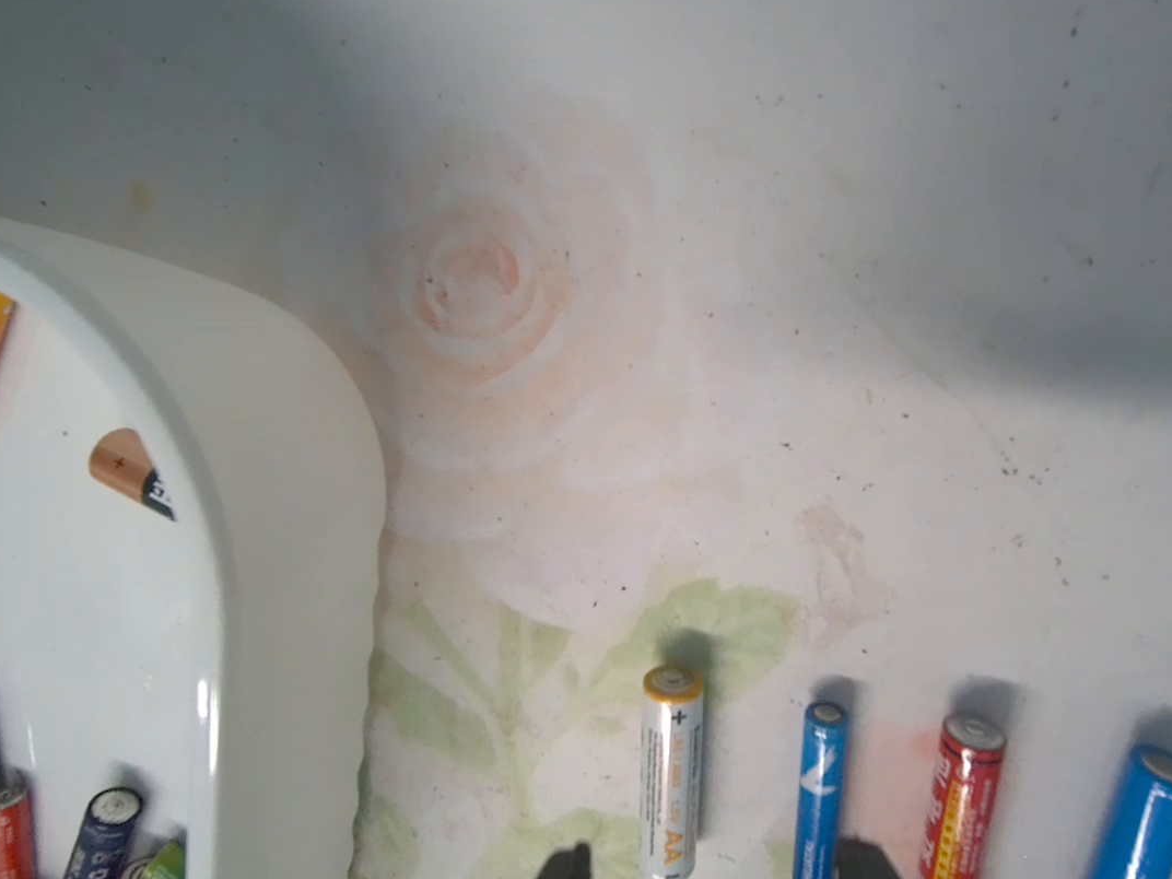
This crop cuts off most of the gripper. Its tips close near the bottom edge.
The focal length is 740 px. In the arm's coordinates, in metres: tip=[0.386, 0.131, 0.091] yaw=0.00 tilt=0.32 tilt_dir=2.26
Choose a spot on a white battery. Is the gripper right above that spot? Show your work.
White battery: at (675, 708)
Going straight down, the gripper lands at: (767, 607)
Gap right in the image ≈ -0.020 m
Gap up in the image ≈ -0.020 m
Image right, in the arm's axes = (cos(yaw), sin(yaw)) = (cos(0.00), sin(0.00)) = (1.000, 0.000)
Image up, in the arm's axes = (-sin(yaw), cos(yaw)) = (0.000, 1.000)
Move = gap right × image right + gap up × image up = -0.020 × (1.000, 0.000) + (-0.020) × (0.000, 1.000) = (-0.020, -0.020) m
New position = tip + move = (0.386, 0.131) + (-0.020, -0.020) = (0.366, 0.111) m
Distance to move = √((-0.020)² + (-0.020)²) = 0.028 m
Lined up (within 0.02 m)? 0.028 ≥ 0.02, so no
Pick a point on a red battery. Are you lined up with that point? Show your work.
Red battery: at (973, 740)
Going straight down, the gripper lands at: (767, 607)
Gap right in the image ≈ 0.046 m
Gap up in the image ≈ -0.021 m
Image right, in the arm's axes = (cos(yaw), sin(yaw)) = (cos(0.00), sin(0.00)) = (1.000, 0.000)
Image up, in the arm's axes = (-sin(yaw), cos(yaw)) = (0.000, 1.000)
Move = gap right × image right + gap up × image up = 0.046 × (1.000, 0.000) + (-0.021) × (0.000, 1.000) = (0.046, -0.021) m
New position = tip + move = (0.386, 0.131) + (0.046, -0.021) = (0.432, 0.110) m
Distance to move = √(0.046² + (-0.021)²) = 0.051 m
Lined up (within 0.02 m)? 0.051 ≥ 0.02, so no
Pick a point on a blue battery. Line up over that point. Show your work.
Blue battery: at (1162, 785)
Going straight down, the gripper lands at: (767, 607)
Gap right in the image ≈ 0.082 m
Gap up in the image ≈ -0.024 m
Image right, in the arm's axes = (cos(yaw), sin(yaw)) = (cos(0.00), sin(0.00)) = (1.000, 0.000)
Image up, in the arm's axes = (-sin(yaw), cos(yaw)) = (0.000, 1.000)
Move = gap right × image right + gap up × image up = 0.082 × (1.000, 0.000) + (-0.024) × (0.000, 1.000) = (0.082, -0.024) m
New position = tip + move = (0.386, 0.131) + (0.082, -0.024) = (0.468, 0.107) m
Distance to move = √(0.082² + (-0.024)²) = 0.085 m
Already lined up (within 0.02 m)? 0.085 ≥ 0.02, so no
